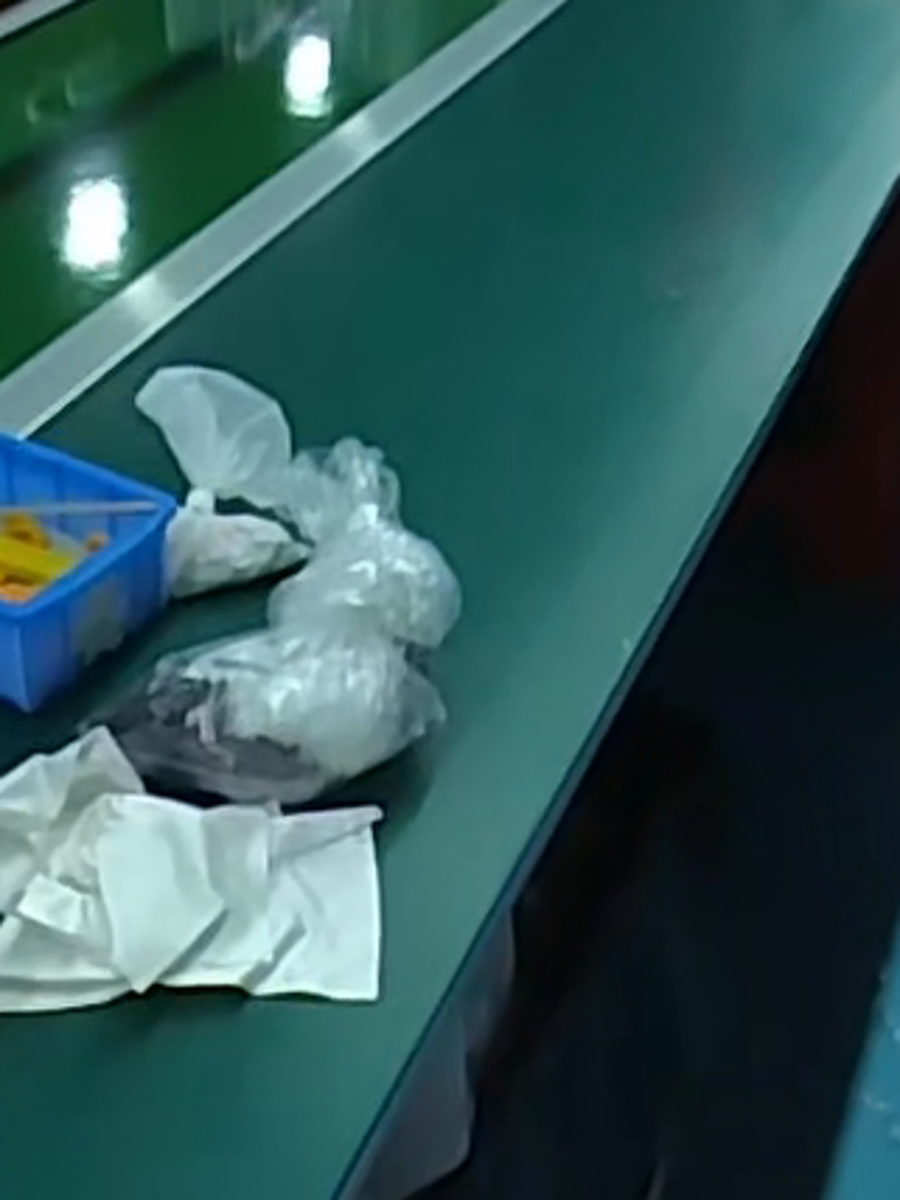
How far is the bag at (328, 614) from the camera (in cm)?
63.5
